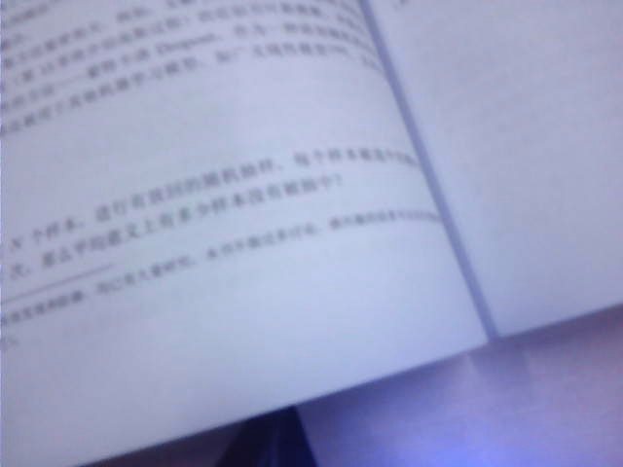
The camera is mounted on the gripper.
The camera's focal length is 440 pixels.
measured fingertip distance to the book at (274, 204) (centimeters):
4.5
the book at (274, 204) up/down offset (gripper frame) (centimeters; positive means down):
-4.3
